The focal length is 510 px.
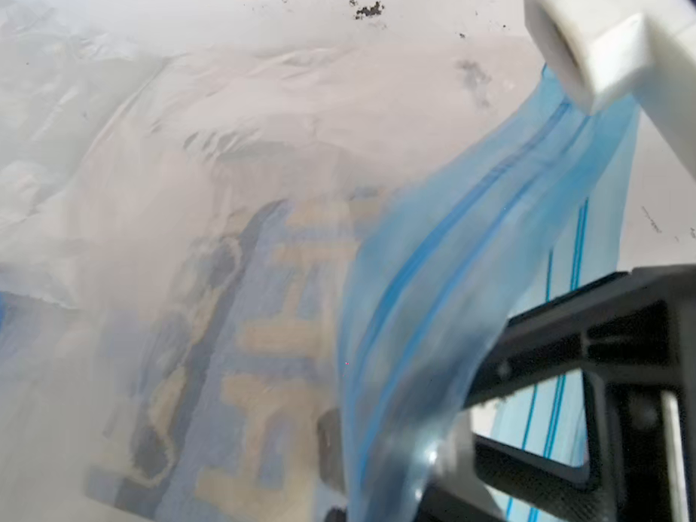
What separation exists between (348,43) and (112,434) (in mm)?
278

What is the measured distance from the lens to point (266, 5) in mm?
360

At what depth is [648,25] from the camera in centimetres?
10.5

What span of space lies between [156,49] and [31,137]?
0.092 metres

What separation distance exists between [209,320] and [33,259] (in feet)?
0.301

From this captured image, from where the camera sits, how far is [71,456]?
22.7 centimetres

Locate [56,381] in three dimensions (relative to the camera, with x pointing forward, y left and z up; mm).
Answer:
(237, 135, -52)

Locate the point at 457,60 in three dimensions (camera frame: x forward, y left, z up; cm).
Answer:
(38.2, -8.3, 14.3)

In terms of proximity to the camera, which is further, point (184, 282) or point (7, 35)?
point (7, 35)

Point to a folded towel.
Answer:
(249,365)

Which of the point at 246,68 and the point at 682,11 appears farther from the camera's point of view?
the point at 246,68

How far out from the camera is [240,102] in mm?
321

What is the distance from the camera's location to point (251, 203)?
0.294m

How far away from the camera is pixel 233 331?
0.261 m

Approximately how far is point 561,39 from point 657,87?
0.080 feet

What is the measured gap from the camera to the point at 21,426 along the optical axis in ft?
0.745

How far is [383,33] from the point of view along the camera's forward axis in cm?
37.6

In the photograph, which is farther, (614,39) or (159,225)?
(159,225)
